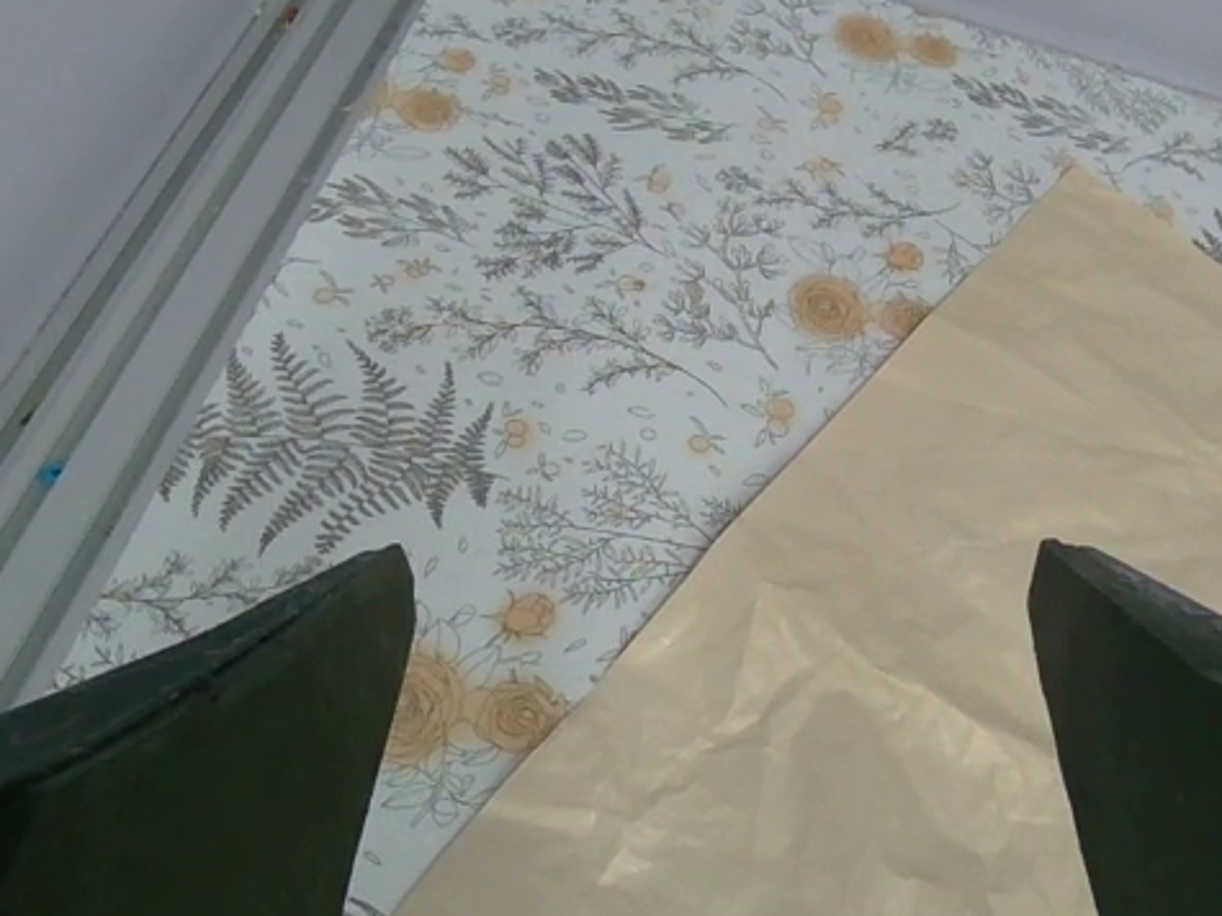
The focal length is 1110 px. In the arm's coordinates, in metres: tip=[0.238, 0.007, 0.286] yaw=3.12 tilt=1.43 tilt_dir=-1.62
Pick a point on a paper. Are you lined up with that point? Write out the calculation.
Paper: pixel (773, 855)
Going straight down, the gripper lands at: (577, 899)
Gap right in the picture ≈ 0.068 m
Gap up in the picture ≈ 0.017 m
Picture right, in the arm's axes = (cos(yaw), sin(yaw)) = (cos(3.12), sin(3.12)) = (-1.000, 0.022)
Picture up, in the arm's axes = (-sin(yaw), cos(yaw)) = (-0.022, -1.000)
Move = gap right × picture right + gap up × picture up = 0.068 × (-1.000, 0.022) + 0.017 × (-0.022, -1.000) = (-0.068, -0.016) m
Target = tip + move = (0.238, 0.007) + (-0.068, -0.016) = (0.170, -0.009) m
Distance to move = √((-0.068)² + (-0.016)²) = 0.070 m
Lined up (within 0.02 m)? 0.070 ≥ 0.02, so no
